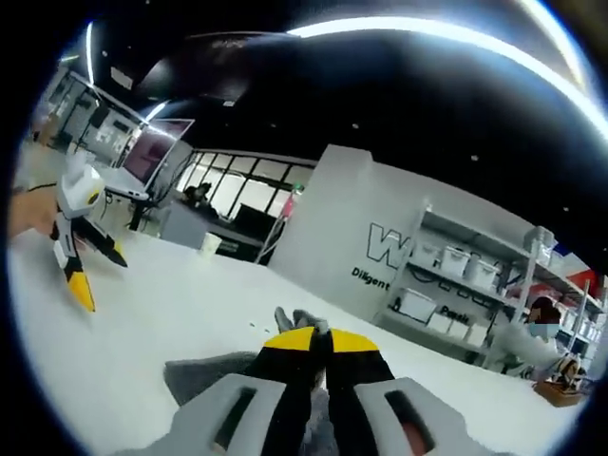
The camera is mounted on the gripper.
Q: Estimate the camera's range to the point at (465, 356). I need it in centimeters.
A: 167 cm
Q: How much is the distance from the point at (465, 356) to the point at (424, 275), in centimeters?
A: 129 cm
Q: What is the direct line distance between the point at (328, 296) and the point at (246, 241), in centimeters?
A: 132 cm
Q: For my depth test, please say which of the point at (446, 292) and the point at (328, 296) is the farther object.
A: the point at (328, 296)
